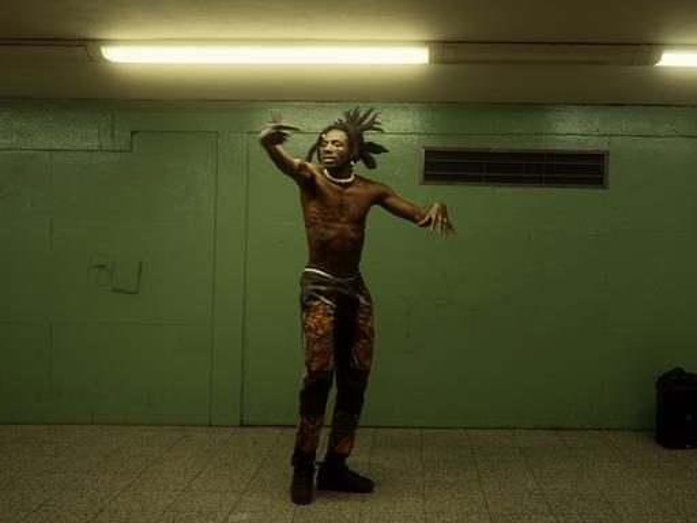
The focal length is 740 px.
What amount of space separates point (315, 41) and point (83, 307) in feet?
9.60

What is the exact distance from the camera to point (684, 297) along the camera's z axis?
541 centimetres

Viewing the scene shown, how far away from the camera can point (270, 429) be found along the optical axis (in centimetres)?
563

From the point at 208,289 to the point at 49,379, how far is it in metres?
1.36

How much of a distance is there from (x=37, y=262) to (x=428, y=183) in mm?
3015

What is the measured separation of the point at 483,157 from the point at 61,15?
300cm

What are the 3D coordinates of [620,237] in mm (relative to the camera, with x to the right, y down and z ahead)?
(2066, -181, 5454)

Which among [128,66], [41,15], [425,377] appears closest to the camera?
[41,15]

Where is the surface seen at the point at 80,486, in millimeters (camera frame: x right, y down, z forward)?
(-1490, 1264, 4347)

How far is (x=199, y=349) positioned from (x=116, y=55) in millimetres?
2280

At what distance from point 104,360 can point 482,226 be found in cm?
303

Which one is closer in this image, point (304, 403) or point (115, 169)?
point (304, 403)

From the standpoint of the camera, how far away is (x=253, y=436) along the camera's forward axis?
17.8ft

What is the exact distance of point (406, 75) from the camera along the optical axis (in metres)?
4.71

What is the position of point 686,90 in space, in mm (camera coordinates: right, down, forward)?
(2330, -1180, 4880)

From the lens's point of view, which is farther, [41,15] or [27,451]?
[27,451]

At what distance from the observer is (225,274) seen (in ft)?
18.8

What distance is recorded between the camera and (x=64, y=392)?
5.81 metres

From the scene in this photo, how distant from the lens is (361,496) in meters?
4.12

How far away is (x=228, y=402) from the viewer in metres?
5.72

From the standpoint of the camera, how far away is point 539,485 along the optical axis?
4214 mm

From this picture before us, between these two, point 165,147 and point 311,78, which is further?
point 165,147

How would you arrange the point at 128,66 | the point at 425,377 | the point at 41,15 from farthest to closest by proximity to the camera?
the point at 425,377 > the point at 128,66 > the point at 41,15
